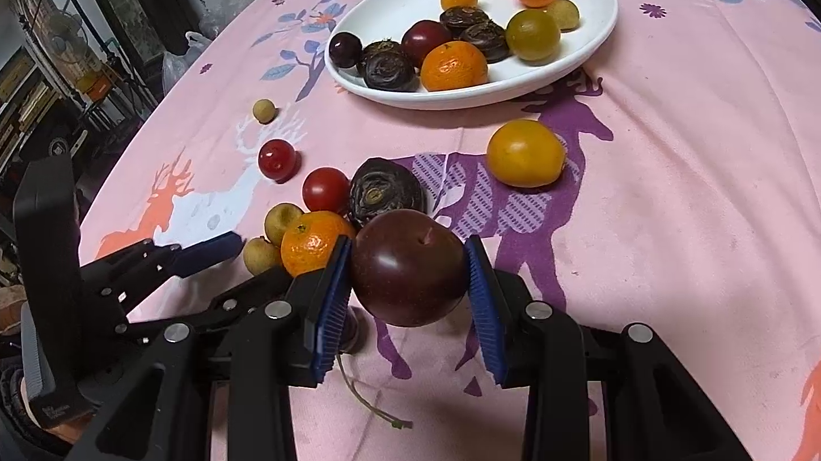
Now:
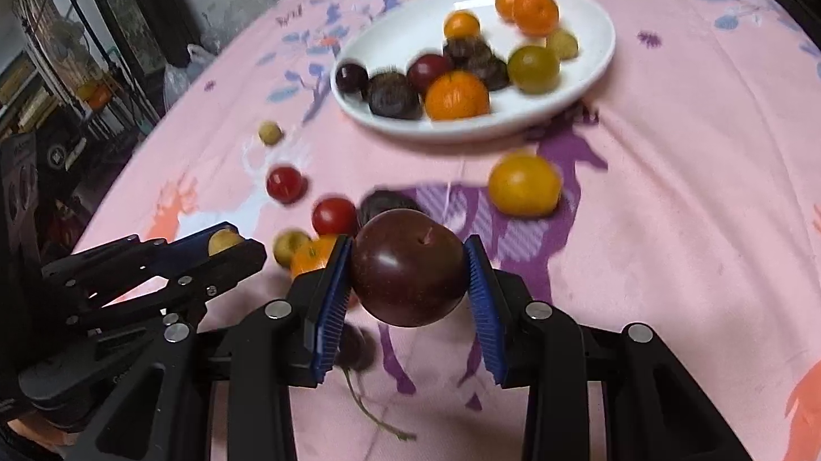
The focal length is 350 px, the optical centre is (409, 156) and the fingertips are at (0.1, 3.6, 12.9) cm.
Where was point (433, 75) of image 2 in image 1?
[429, 43]
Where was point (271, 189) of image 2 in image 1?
[264, 166]
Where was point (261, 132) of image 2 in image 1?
[255, 110]
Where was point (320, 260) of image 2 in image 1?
[311, 237]
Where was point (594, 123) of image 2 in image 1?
[597, 93]
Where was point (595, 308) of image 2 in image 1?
[601, 286]
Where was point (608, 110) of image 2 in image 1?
[611, 78]
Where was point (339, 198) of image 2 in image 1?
[331, 171]
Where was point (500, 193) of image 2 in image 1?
[501, 164]
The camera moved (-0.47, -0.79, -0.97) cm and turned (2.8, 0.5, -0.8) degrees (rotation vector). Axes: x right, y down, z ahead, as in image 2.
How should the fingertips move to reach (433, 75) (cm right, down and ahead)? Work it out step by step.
Same point in image 1: (429, 43)
Lens distortion: too large to triangulate
Depth by eye: about 25.6 cm
Right of the camera: about 1.8 cm
Down from the camera: about -6.1 cm
From the fingertips = (right, down, depth) - fingertips = (1.8, -6.1, 25.6) - (0.1, 3.6, 12.9) = (1.7, -9.7, 12.7) cm
Between the fingers? no
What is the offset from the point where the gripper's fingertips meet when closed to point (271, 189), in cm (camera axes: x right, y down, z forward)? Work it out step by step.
Same point in image 1: (264, 166)
Lens distortion: too large to triangulate
Depth by eye: about 24.9 cm
Right of the camera: about -10.4 cm
Down from the camera: about 2.5 cm
From the fingertips = (right, down, depth) - fingertips = (-10.4, 2.5, 24.9) - (0.1, 3.6, 12.9) = (-10.5, -1.1, 12.0) cm
Between the fingers? no
